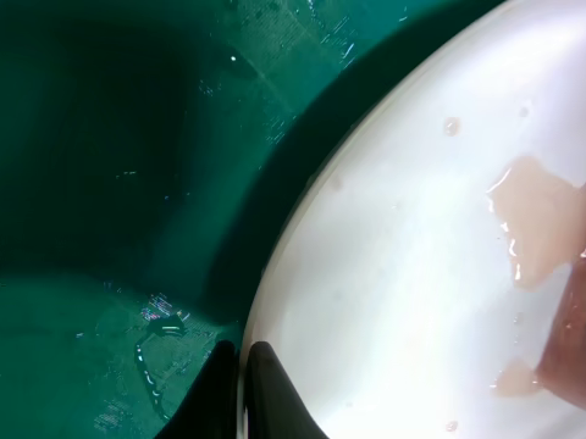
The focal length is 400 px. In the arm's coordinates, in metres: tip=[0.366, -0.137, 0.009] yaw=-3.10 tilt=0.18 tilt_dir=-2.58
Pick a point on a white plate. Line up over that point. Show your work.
White plate: pixel (396, 316)
Going straight down, the gripper lands at: (232, 333)
Error right in the picture ≈ 0.044 m
Error up in the picture ≈ 0.003 m
Picture right, in the arm's axes = (cos(yaw), sin(yaw)) = (cos(-3.10), sin(-3.10)) = (-0.999, -0.042)
Picture up, in the arm's axes = (-sin(yaw), cos(yaw)) = (0.042, -0.999)
Move = error right · picture right + error up · picture up = 0.044 · (-0.999, -0.042) + 0.003 · (0.042, -0.999) = (-0.044, -0.005) m
Goal = tip + move = (0.366, -0.137) + (-0.044, -0.005) = (0.322, -0.142) m
Distance to move = √((-0.044)² + (-0.005)²) = 0.044 m
Lined up before moving (within 0.02 m)? 0.044 ≥ 0.02, so no
